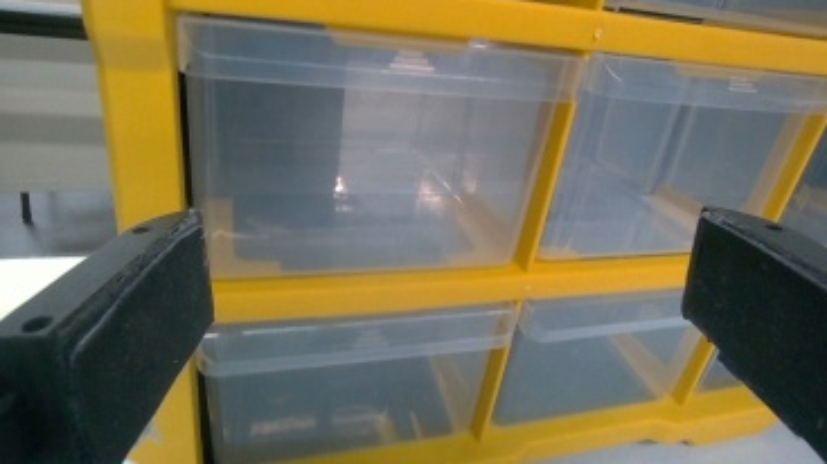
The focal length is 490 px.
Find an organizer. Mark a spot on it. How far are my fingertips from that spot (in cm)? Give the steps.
Where the fingertips would meet: at (441, 225), depth ≈ 11.4 cm
Organizer: at (343, 384), depth ≈ 19.7 cm
Forward = object depth - fingertip depth = 19.7 - 11.4 = 8.3 cm
Right of the fingertips ≈ -3.2 cm
Down from the fingertips ≈ 6.9 cm
Total distance = sqrt(forward^2 + right^2 + down^2) = sqrt(8.3^2 + (-3.2)^2 + 6.9^2) = 11.3 cm
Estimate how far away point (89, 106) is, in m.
1.251
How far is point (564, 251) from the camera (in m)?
0.195
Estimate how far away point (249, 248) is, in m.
0.155
